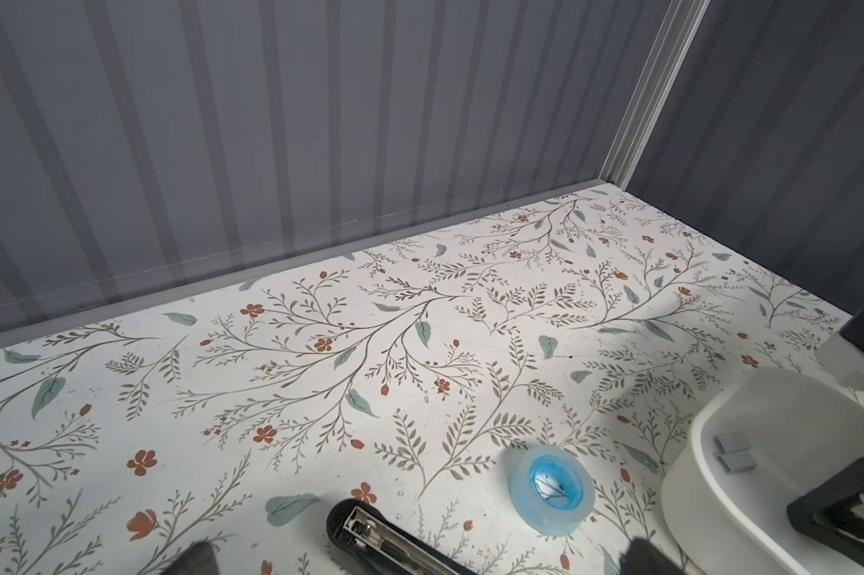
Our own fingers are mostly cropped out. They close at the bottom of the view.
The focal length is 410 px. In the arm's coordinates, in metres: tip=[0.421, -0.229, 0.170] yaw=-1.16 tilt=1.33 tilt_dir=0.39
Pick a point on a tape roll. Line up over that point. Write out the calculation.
Tape roll: at (553, 494)
Going straight down, the gripper lands: below the image
Gap right in the image ≈ 0.107 m
Gap up in the image ≈ 0.102 m
Image right, in the arm's axes = (cos(yaw), sin(yaw)) = (cos(-1.16), sin(-1.16)) = (0.399, -0.917)
Image up, in the arm's axes = (-sin(yaw), cos(yaw)) = (0.917, 0.399)
Move = gap right × image right + gap up × image up = 0.107 × (0.399, -0.917) + 0.102 × (0.917, 0.399) = (0.136, -0.057) m
Goal = tip + move = (0.421, -0.229) + (0.136, -0.057) = (0.557, -0.286) m
Length of the move = √(0.136² + (-0.057)²) = 0.147 m
Already lined up (within 0.02 m)? 0.147 ≥ 0.02, so no
